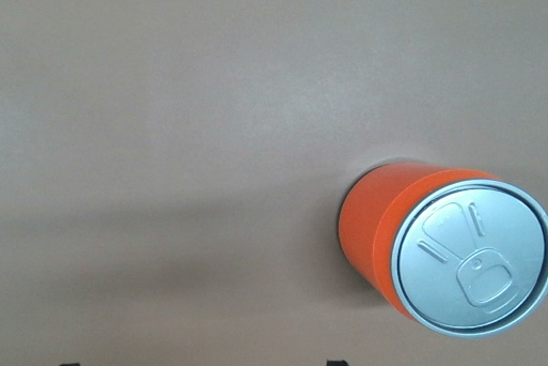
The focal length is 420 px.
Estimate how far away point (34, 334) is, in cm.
66.6
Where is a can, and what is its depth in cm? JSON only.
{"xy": [454, 244], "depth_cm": 41.3}
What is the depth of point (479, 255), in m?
0.411
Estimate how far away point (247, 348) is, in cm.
65.7
